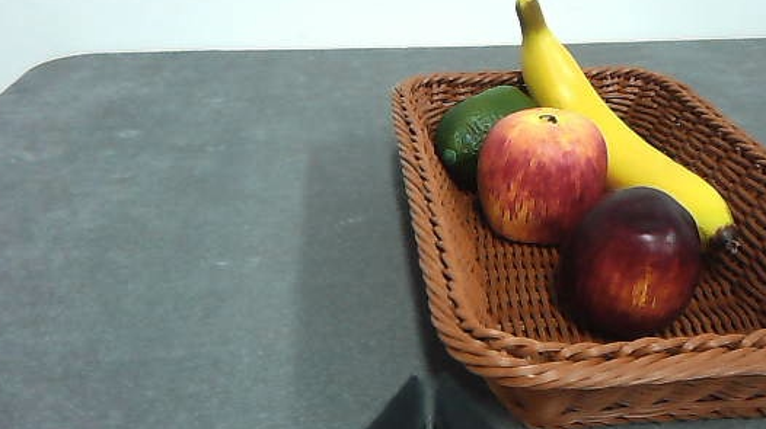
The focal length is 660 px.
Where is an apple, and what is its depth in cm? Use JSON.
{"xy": [543, 154], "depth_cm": 33.2}
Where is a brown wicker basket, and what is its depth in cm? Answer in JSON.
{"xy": [734, 367], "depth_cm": 22.1}
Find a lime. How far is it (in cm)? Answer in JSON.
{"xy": [463, 130], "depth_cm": 39.9}
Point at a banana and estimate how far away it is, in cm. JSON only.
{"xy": [557, 82], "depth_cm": 41.4}
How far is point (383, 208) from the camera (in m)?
0.423
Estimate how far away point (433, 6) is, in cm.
70.9
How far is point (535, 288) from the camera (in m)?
0.337
